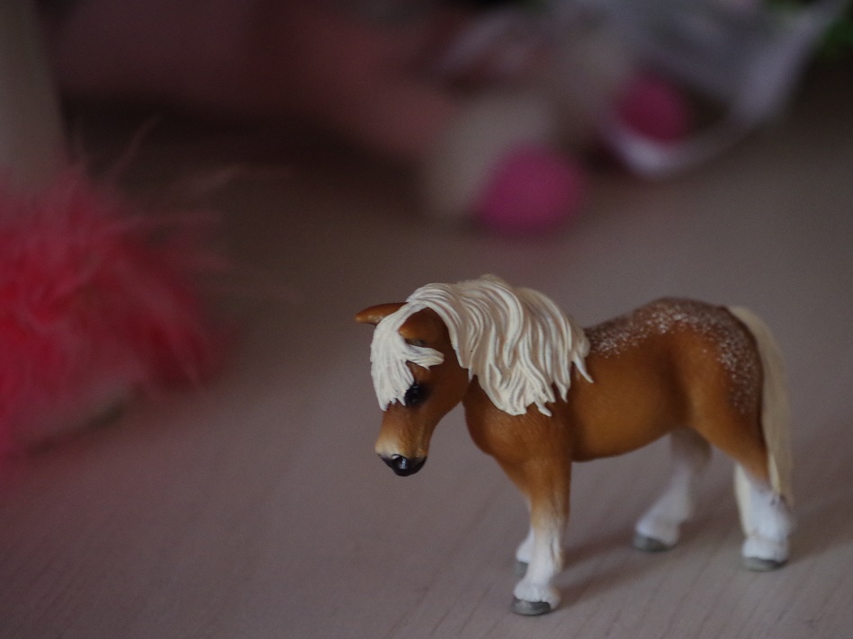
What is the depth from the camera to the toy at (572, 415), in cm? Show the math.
Edges: (376, 450), (792, 453)
True size across the view ≈ 9.3 cm
Size in the image = √((792 − 376)² + (453 − 450)²) = 416 px
Focal length ≈ 6340 px
Depth = focal length × true size / size in the image = 6340 × 9.3 / 416 = 141.7 cm
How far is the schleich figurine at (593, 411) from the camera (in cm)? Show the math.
Edges: (374, 446), (790, 446)
True size across the view ≈ 9.3 cm
Size in the image = 790 − 374 = 416 px
Depth = focal length × true size / size in the image = 6340 × 9.3 / 416 = 141.7 cm
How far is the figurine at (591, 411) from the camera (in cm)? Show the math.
Edges: (374, 444), (789, 444)
True size across the view ≈ 9.3 cm
Size in the image = 789 − 374 = 415 px
Depth = focal length × true size / size in the image = 6340 × 9.3 / 415 = 142.1 cm
